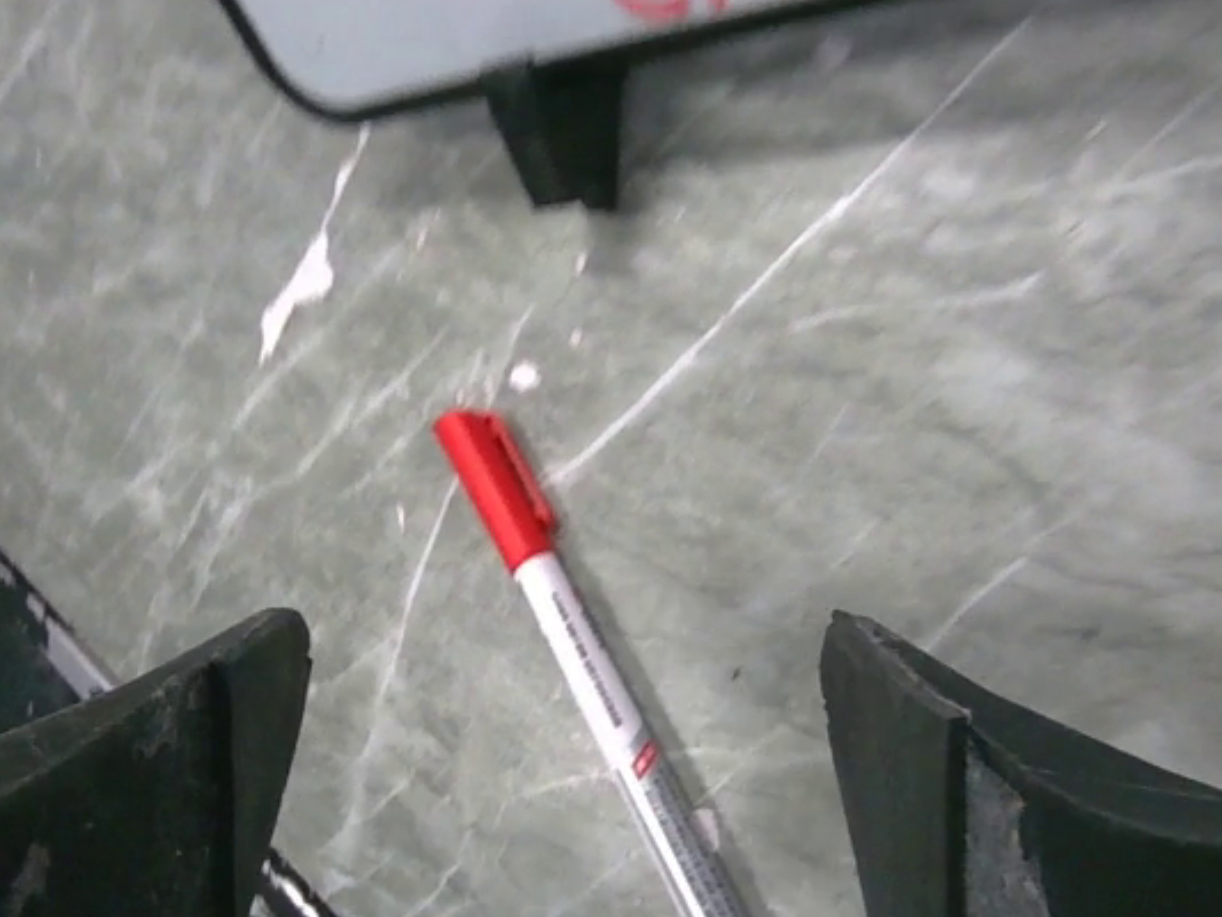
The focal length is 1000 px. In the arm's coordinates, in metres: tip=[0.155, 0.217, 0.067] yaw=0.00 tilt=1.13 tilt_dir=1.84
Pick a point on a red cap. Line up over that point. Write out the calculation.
Red cap: at (475, 436)
Going straight down, the gripper lands at: (716, 655)
Error right in the picture ≈ -0.052 m
Error up in the picture ≈ 0.049 m
Picture right, in the arm's axes = (cos(yaw), sin(yaw)) = (cos(0.00), sin(0.00)) = (1.000, 0.000)
Picture up, in the arm's axes = (-sin(yaw), cos(yaw)) = (0.000, 1.000)
Move = error right × picture right + error up × picture up = -0.052 × (1.000, 0.000) + 0.049 × (0.000, 1.000) = (-0.052, 0.049) m
Target = tip + move = (0.155, 0.217) + (-0.052, 0.049) = (0.103, 0.266) m
Length of the move = √((-0.052)² + 0.049²) = 0.071 m
Lined up before the move (within 0.02 m)? 0.071 ≥ 0.02, so no
